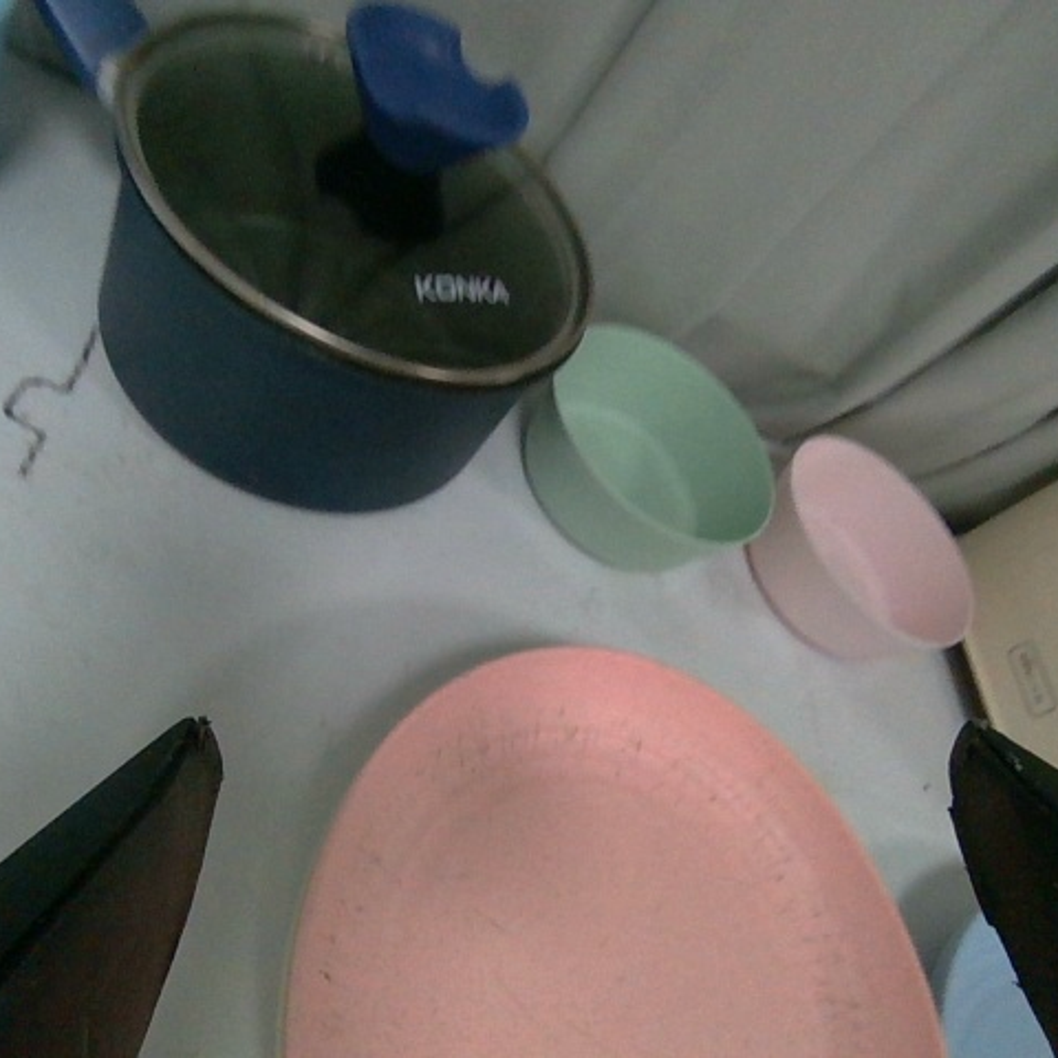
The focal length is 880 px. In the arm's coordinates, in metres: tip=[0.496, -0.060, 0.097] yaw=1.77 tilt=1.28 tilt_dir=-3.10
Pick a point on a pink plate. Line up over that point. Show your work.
Pink plate: pixel (583, 860)
Where the gripper would land: (170, 1026)
Error right in the picture ~ 0.117 m
Error up in the picture ~ 0.061 m
Picture right, in the arm's axes = (cos(yaw), sin(yaw)) = (cos(1.77), sin(1.77)) = (-0.198, 0.980)
Picture up, in the arm's axes = (-sin(yaw), cos(yaw)) = (-0.980, -0.198)
Move = error right * picture right + error up * picture up = 0.117 * (-0.198, 0.980) + 0.061 * (-0.980, -0.198) = (-0.083, 0.103) m
Target = tip + move = (0.496, -0.060) + (-0.083, 0.103) = (0.413, 0.043) m
Distance to move = sqrt((-0.083)**2 + 0.103**2) = 0.132 m
Lined up before the move (within 0.02 m)? 0.132 >= 0.02, so no
